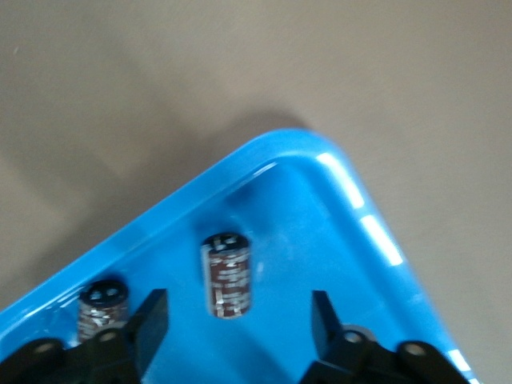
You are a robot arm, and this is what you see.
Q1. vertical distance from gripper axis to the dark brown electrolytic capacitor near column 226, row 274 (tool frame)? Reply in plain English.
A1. From the hand camera's perspective, the dark brown electrolytic capacitor near column 226, row 274 is offset from the gripper centerline by 1.3 centimeters up.

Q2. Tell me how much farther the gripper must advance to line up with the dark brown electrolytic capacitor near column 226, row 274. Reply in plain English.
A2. Measured along the approach axis, the fingertips are short of the dark brown electrolytic capacitor near column 226, row 274 by 2.2 centimeters.

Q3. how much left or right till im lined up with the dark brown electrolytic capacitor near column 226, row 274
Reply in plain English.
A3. Laterally, the dark brown electrolytic capacitor near column 226, row 274 lies away from the gripper tips by 0.9 centimeters left.

